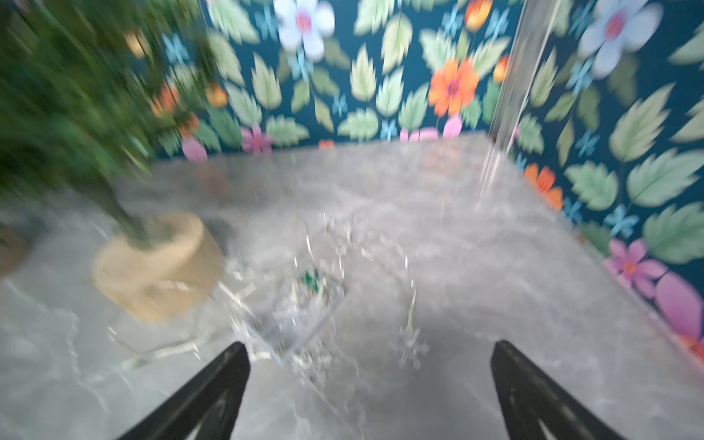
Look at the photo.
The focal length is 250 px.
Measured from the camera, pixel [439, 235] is 30.3 cm away.
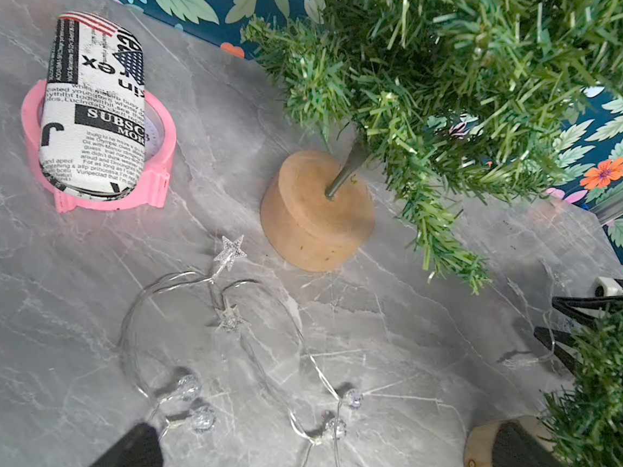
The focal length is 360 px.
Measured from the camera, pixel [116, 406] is 24.5 cm away.
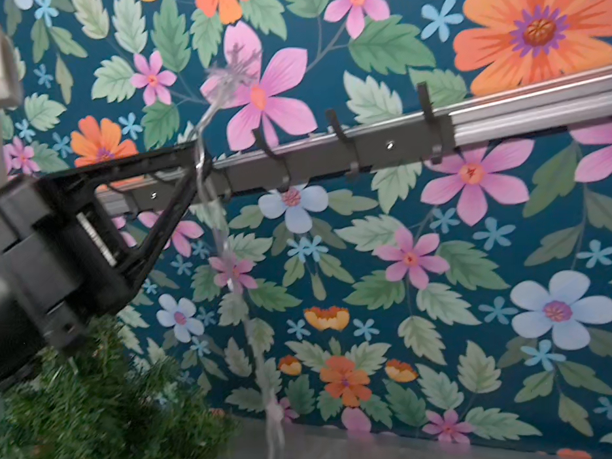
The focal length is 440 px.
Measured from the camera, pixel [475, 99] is 41.0 cm away.
